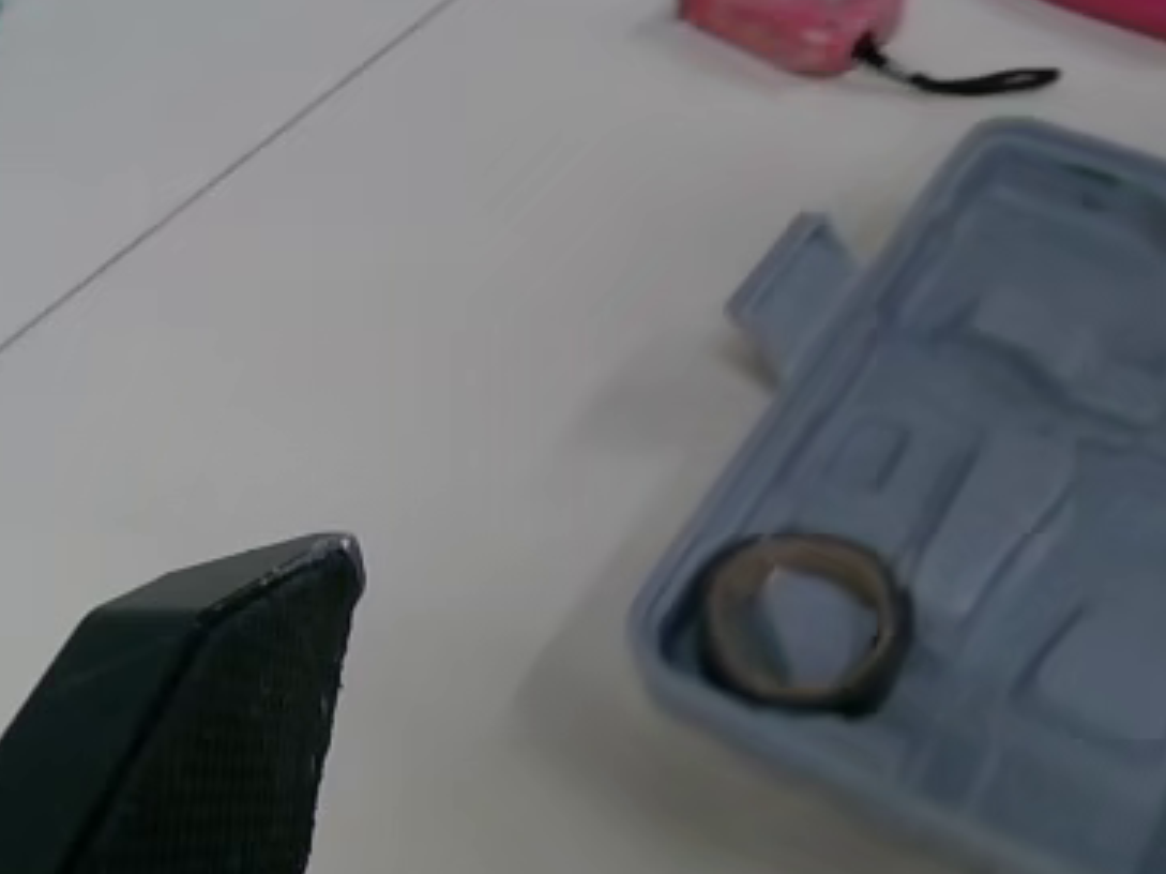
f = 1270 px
| the dark tape roll aperture needed | 4.1 centimetres |
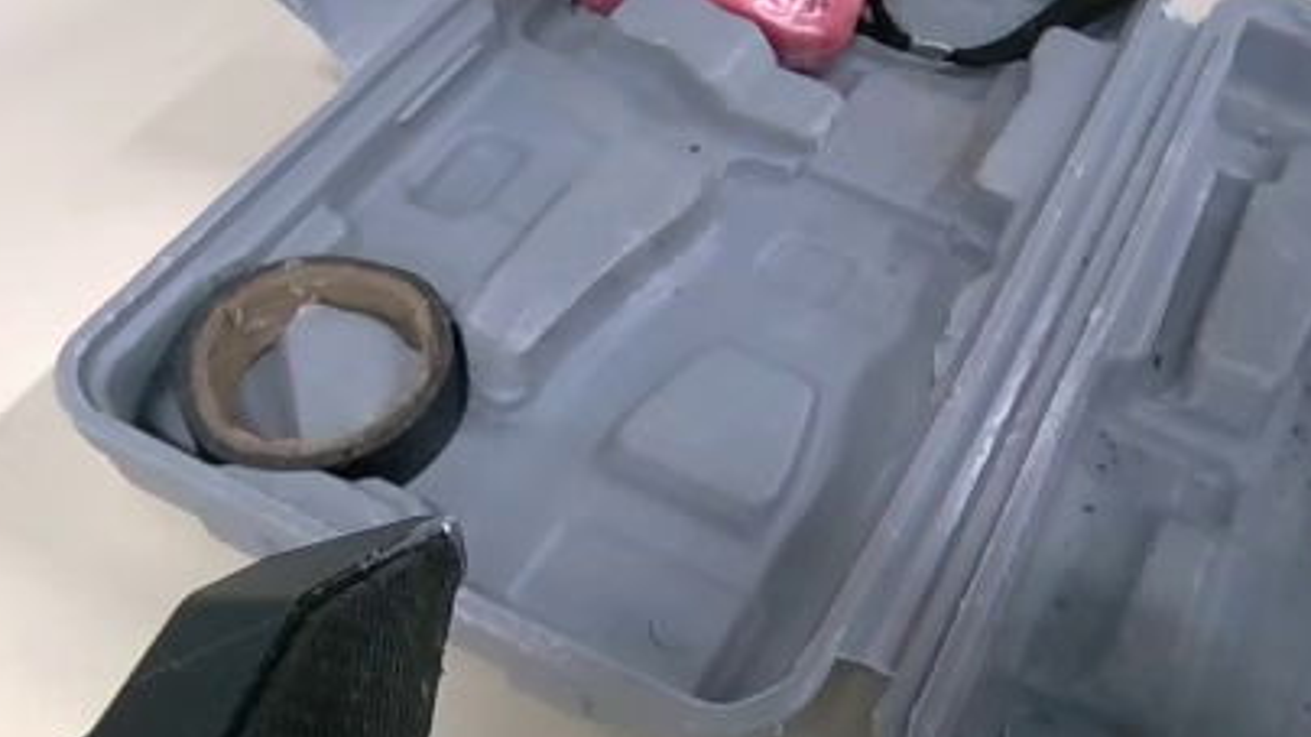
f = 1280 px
| the black tape roll aperture needed | 4.5 centimetres |
